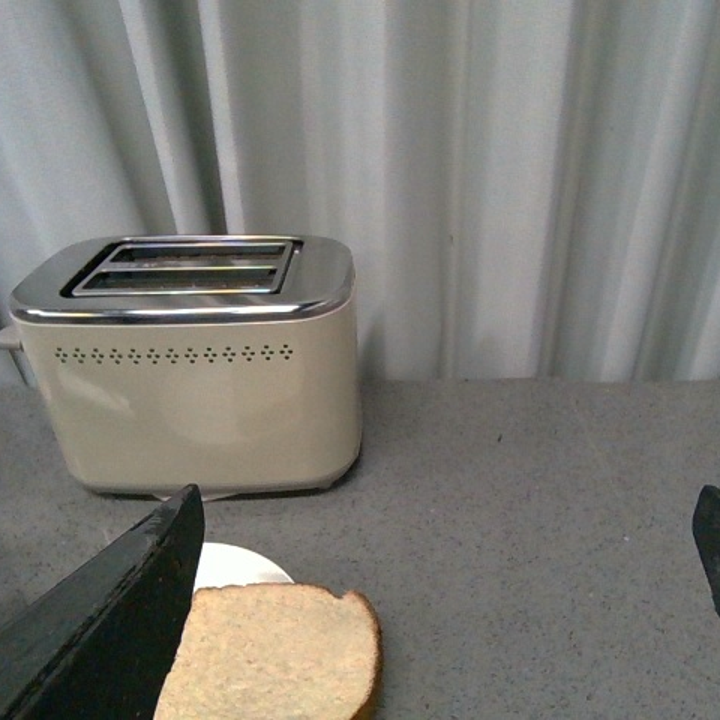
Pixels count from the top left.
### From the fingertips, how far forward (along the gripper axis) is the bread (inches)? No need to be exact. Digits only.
6

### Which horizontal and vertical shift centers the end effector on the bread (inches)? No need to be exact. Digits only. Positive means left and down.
(3, 10)

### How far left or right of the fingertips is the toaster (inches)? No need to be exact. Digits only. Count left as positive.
6

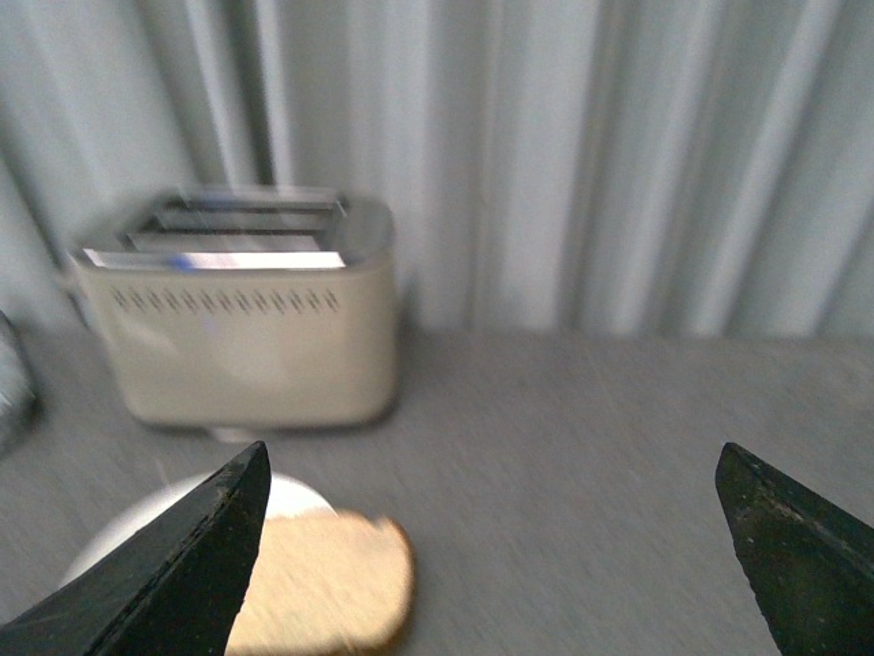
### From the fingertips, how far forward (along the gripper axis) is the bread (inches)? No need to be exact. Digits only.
6

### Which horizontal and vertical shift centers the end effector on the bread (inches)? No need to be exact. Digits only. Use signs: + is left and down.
(3, 10)

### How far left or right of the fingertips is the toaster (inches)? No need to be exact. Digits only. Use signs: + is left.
6

